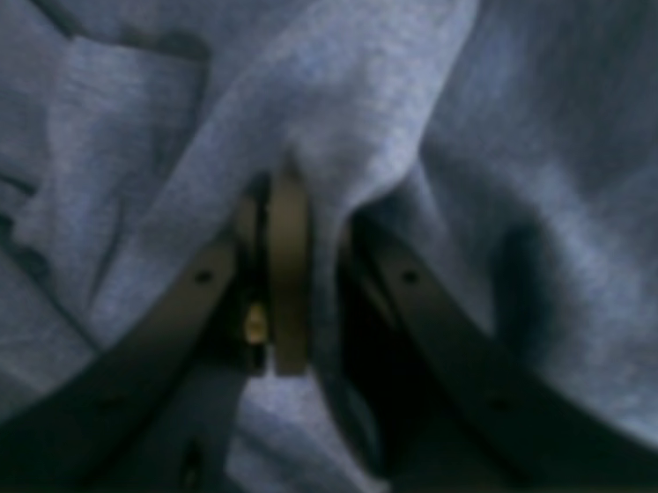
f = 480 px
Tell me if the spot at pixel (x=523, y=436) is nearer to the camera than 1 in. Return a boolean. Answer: False
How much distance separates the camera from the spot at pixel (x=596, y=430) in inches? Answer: 2.2 in.
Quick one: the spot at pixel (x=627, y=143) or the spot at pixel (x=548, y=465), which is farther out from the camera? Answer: The spot at pixel (x=627, y=143).
